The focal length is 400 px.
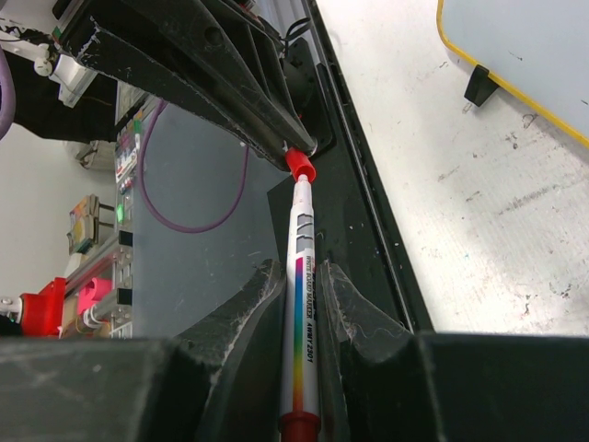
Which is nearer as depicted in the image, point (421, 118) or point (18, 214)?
point (421, 118)

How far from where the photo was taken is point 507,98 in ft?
1.16

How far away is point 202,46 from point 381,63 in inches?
12.98

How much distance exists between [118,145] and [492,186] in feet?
2.85

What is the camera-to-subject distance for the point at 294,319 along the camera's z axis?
115mm

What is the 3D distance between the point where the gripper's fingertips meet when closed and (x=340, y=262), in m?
0.29

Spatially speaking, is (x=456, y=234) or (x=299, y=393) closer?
(x=299, y=393)

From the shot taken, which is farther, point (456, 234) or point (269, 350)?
point (456, 234)

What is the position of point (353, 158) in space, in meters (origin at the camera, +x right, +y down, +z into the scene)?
(0.069, -0.072, 0.462)

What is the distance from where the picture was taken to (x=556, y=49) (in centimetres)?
27.4

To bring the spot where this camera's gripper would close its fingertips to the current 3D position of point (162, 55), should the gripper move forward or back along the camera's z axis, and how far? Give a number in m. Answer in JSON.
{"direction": "forward", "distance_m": 0.045}

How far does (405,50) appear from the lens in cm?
44.9

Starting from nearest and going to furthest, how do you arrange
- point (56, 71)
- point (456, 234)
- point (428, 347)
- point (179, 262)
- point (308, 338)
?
point (428, 347), point (308, 338), point (456, 234), point (179, 262), point (56, 71)

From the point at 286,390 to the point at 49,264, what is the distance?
2.56 meters

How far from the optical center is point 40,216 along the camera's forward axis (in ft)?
7.73

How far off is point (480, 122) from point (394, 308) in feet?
0.63

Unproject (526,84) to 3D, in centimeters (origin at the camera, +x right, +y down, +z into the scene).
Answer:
(18.6, -10.9, 31.0)

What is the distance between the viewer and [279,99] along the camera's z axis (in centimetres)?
23.4

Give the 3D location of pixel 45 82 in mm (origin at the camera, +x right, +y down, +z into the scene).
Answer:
(-851, -474, 1382)

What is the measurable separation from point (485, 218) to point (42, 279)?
2.43 metres

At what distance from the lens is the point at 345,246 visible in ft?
1.44

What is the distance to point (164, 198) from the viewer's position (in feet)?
2.49

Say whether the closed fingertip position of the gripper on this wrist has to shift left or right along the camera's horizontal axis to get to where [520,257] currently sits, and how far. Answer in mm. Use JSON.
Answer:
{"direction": "right", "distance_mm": 180}

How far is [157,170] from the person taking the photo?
0.80 m

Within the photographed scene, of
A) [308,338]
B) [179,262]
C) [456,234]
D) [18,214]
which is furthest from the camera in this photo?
[18,214]

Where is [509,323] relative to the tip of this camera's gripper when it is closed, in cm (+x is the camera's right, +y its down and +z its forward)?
(16.8, 6.3, 15.9)

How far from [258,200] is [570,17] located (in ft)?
1.30
